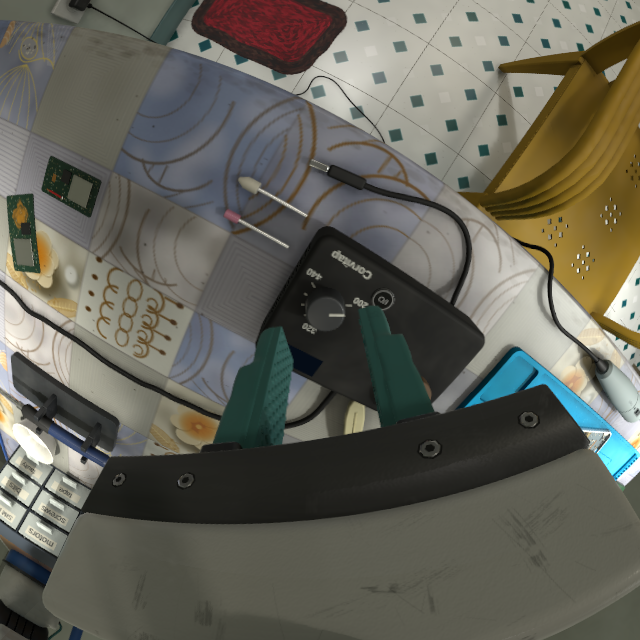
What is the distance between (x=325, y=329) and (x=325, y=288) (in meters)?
0.02

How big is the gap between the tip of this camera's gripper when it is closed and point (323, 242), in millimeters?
51

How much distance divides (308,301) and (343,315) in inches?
0.79

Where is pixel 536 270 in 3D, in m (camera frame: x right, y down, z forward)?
(0.165, -0.038, 0.211)

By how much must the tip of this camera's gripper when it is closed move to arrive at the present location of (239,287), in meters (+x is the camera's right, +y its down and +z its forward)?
(-0.057, -0.029, 0.067)

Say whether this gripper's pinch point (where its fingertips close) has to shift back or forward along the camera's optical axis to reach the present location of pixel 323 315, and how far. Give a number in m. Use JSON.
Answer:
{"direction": "forward", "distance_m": 0.022}

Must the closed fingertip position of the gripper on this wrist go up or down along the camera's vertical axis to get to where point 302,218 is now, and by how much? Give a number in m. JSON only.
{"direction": "up", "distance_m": 0.071}

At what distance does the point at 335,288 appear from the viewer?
0.18 metres

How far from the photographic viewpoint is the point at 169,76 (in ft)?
0.50

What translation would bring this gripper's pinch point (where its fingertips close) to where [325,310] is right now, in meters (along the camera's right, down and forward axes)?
(0.001, -0.012, 0.021)

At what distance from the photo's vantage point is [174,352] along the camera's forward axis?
0.799 feet

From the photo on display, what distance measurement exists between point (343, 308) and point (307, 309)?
0.062 ft

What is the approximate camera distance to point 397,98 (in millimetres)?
735

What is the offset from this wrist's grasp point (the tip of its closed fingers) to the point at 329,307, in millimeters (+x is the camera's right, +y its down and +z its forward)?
(3, -14, 20)

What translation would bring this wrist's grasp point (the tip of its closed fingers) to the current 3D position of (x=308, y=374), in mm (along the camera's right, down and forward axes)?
(-9, 27, 54)

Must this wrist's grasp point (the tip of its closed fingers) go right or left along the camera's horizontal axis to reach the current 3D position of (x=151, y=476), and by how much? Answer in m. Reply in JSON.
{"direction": "left", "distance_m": 0.041}

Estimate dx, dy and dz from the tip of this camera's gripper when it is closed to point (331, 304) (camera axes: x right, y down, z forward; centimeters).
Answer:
(0.4, -1.5, 1.9)

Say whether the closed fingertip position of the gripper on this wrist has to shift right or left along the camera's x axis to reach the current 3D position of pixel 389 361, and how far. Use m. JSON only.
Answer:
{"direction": "right", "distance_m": 0.020}

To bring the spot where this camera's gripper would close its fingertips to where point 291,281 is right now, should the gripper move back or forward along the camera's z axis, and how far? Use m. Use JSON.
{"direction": "forward", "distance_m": 0.031}

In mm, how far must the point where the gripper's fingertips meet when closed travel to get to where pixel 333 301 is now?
25
